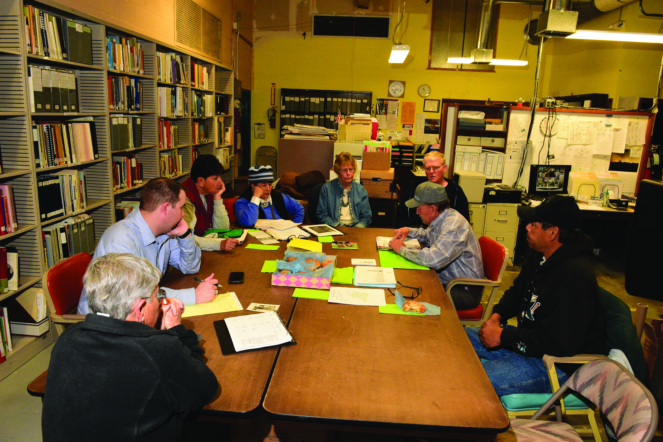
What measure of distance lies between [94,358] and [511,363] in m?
1.81

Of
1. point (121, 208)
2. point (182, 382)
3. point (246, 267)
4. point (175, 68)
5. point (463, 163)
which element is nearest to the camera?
point (182, 382)

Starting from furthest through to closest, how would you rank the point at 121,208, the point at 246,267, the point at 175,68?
the point at 175,68
the point at 121,208
the point at 246,267

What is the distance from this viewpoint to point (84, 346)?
3.61 feet

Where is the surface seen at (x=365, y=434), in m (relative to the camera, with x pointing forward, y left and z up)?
(2.23, -0.18, -1.12)

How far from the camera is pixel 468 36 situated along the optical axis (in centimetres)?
813

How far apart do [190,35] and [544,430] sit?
5.72m

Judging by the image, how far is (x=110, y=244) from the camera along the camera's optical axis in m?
2.03

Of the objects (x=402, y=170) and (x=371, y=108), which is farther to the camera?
(x=371, y=108)

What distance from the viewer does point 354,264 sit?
8.75 ft

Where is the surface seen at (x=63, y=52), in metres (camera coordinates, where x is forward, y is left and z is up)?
(3.03, 1.92, 1.21)

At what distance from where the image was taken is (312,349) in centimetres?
167

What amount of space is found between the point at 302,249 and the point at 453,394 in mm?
1562

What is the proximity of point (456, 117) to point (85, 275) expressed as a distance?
539cm

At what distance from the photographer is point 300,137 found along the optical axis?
560 cm

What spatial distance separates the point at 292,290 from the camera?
2.23 metres

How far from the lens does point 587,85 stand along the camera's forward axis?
6836 mm

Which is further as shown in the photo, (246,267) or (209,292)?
(246,267)

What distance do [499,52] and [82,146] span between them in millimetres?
7555

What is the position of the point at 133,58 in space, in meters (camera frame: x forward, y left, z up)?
(4.01, 1.88, 1.54)

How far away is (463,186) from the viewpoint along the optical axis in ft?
17.2

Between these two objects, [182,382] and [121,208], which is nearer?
[182,382]

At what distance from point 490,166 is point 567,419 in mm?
3829
